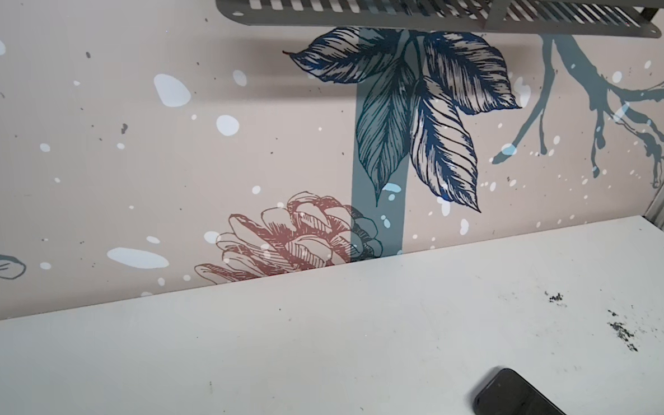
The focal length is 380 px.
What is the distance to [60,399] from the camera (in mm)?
394

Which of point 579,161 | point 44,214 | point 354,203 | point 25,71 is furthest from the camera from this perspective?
point 579,161

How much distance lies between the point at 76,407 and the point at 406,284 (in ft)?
1.303

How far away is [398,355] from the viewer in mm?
436

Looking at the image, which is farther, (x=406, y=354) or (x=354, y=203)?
(x=354, y=203)

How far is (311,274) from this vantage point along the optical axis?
545 millimetres

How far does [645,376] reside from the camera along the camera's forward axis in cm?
41.1

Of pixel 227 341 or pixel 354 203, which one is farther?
pixel 354 203

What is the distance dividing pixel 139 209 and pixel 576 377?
55.2 cm

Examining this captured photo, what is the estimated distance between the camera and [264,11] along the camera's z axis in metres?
0.267

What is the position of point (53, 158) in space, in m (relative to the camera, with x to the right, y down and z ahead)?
(-0.279, -0.044, 0.421)

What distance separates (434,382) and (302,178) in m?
0.285

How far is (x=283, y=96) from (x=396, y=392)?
1.102 feet

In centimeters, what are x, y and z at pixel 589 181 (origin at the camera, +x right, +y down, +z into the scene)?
(46.1, -4.4, 63.8)

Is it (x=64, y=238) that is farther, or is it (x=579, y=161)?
(x=579, y=161)

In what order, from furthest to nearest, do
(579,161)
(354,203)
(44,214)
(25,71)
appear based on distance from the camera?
1. (579,161)
2. (354,203)
3. (44,214)
4. (25,71)

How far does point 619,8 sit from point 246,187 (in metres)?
0.432

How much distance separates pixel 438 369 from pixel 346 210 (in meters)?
0.237

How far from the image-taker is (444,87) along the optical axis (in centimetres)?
49.2

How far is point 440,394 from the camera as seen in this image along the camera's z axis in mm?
394

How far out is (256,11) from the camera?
0.266 metres

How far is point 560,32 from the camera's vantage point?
1.050ft

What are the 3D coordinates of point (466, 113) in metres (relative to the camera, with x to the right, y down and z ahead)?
(0.187, -0.119, 0.517)
